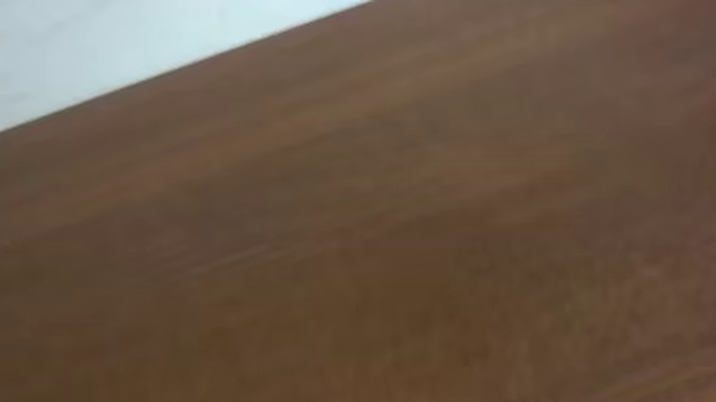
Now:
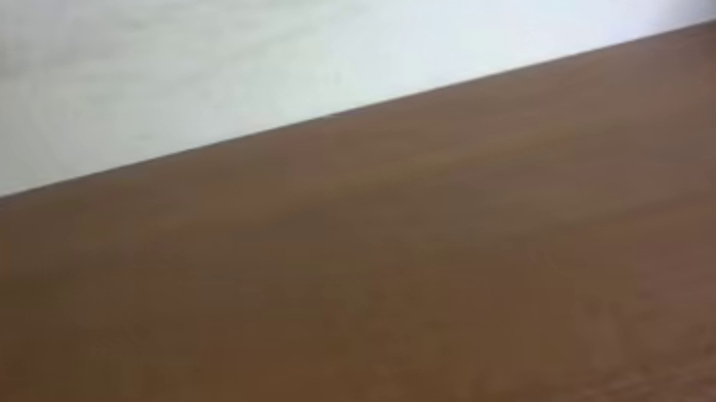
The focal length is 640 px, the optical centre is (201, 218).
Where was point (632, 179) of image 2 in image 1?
[536, 140]
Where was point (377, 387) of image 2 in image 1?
out of view
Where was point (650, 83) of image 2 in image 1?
[552, 4]
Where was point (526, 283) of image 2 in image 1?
[431, 288]
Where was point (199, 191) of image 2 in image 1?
[78, 168]
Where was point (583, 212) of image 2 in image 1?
[487, 188]
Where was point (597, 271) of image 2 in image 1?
[502, 269]
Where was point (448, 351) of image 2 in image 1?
[354, 386]
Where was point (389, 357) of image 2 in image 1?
[293, 397]
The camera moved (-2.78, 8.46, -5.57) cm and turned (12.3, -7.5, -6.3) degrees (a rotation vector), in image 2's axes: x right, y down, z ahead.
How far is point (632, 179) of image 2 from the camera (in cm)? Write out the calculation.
Match in image 1: (536, 140)
Lens distortion: small
Corrected for the turn = (536, 140) rotated by (-12.3, 7.5, 6.3) degrees = (652, 323)
Disparity in y = 323 - 179 = 144 px
Pixels from centre = 323 - 218 = 105 px
Depth = (focal length × move down - pixels from centre × move ahead) / disparity = (640 × 8.46 - 105 × (-5.57)) / 144 = (5414.4 - (-584.85)) / 144 = 5999.25 / 144 = 41.7 cm
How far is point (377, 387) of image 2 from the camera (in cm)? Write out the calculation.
Match in image 1: out of view, so can't triangulate
Depth by eye ≈ 31.7 cm
